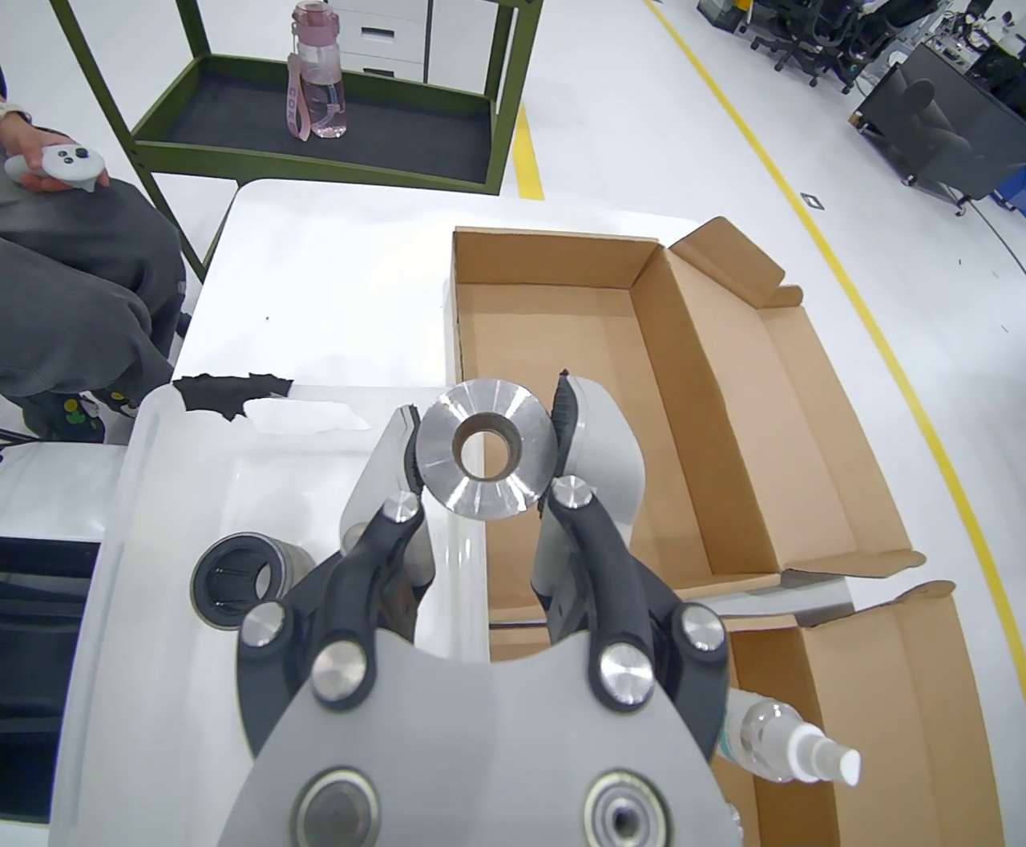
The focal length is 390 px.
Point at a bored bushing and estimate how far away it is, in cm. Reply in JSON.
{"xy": [456, 485], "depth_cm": 11.0}
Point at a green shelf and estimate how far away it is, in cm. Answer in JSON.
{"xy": [321, 168], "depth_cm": 66.0}
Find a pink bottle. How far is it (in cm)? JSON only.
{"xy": [318, 66], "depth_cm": 64.9}
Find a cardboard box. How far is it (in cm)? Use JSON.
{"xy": [562, 343], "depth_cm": 38.8}
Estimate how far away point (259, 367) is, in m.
0.34
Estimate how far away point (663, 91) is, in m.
2.01
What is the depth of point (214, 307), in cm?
35.7
